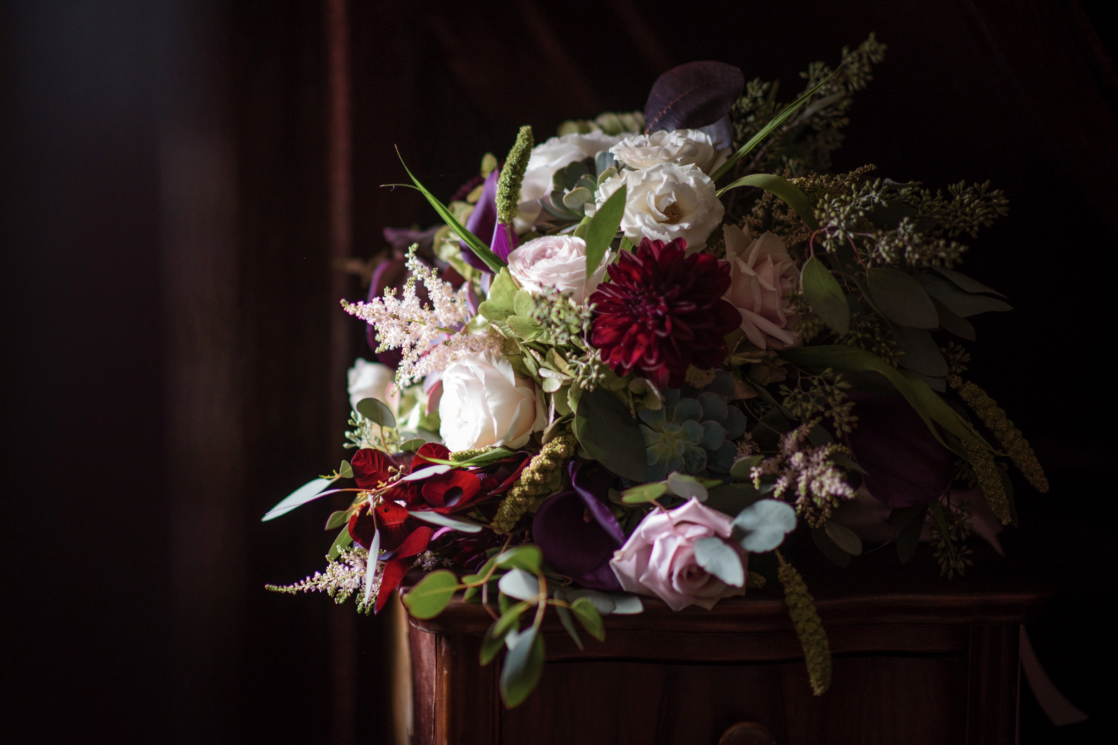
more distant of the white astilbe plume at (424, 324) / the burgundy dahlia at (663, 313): white astilbe plume
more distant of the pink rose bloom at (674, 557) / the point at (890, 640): point at (890, 640)
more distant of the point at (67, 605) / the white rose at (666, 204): point at (67, 605)
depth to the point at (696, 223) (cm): 43.1
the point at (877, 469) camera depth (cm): 43.6
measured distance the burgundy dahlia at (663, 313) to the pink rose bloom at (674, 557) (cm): 13.0
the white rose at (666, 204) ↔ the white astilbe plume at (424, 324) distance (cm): 16.9
